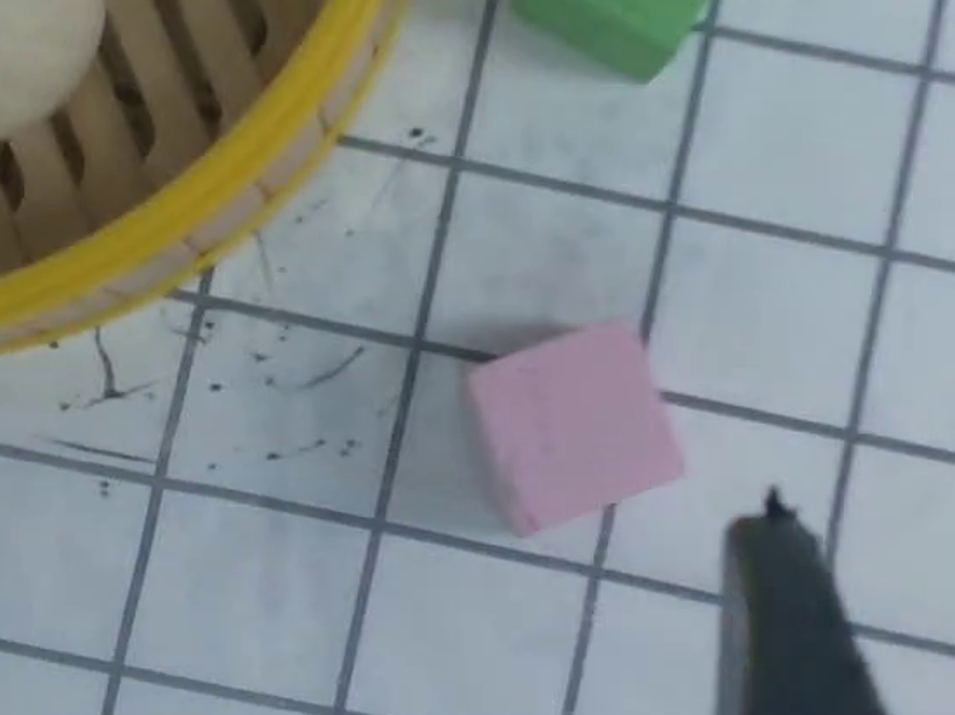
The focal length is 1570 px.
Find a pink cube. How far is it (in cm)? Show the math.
Location: (575, 431)
Edge pixels: (488, 455), (659, 395)
Size in pixels = √((659 − 488)² + (455 − 395)²) = 181 px
Physical size ≈ 3.5 cm
Distance from the camera = focal length × physical size ÷ size in pixels = 1570 × 3.5 ÷ 181 = 30.4 cm
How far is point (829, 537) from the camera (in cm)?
33.8
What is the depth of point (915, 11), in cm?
34.5
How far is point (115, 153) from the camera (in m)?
0.32
